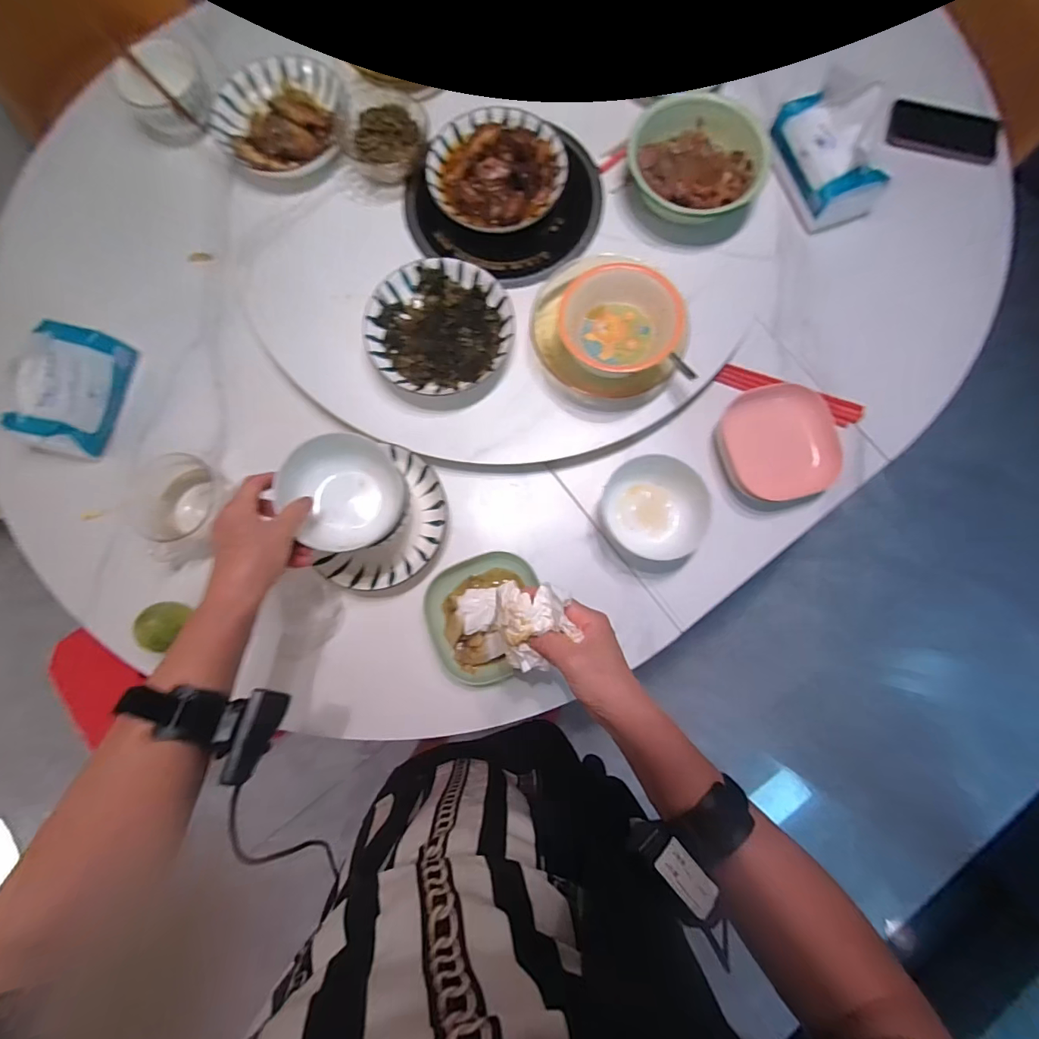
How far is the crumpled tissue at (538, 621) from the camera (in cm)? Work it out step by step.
Endpoints: (541, 584), (541, 669)
Physical size ≈ 7.6 cm
Apparent size = 669 - 584 = 85 px
Focal length ≈ 450 px
Distance from the camera = focal length * physical size / apparent size = 450 * 7.6 / 85 = 40.2 cm
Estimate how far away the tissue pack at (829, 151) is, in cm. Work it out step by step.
Endpoints: (830, 72), (829, 229)
Physical size ≈ 21.3 cm
Apparent size = sqrt((830 - 829)^2 + (229 - 72)^2) = 157 px
Distance from the camera = focal length * physical size / apparent size = 450 * 21.3 / 157 = 61.1 cm
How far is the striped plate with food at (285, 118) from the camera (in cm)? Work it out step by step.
Endpoints: (209, 118), (342, 118)
Physical size ≈ 18.1 cm
Apparent size = 342 - 209 = 133 px
Distance from the camera = focal length * physical size / apparent size = 450 * 18.1 / 133 = 61.2 cm
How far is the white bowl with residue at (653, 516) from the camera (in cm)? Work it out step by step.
Endpoints: (596, 511), (710, 511)
Physical size ≈ 14.2 cm
Apparent size = 710 - 596 = 114 px
Distance from the camera = focal length * physical size / apparent size = 450 * 14.2 / 114 = 56.1 cm
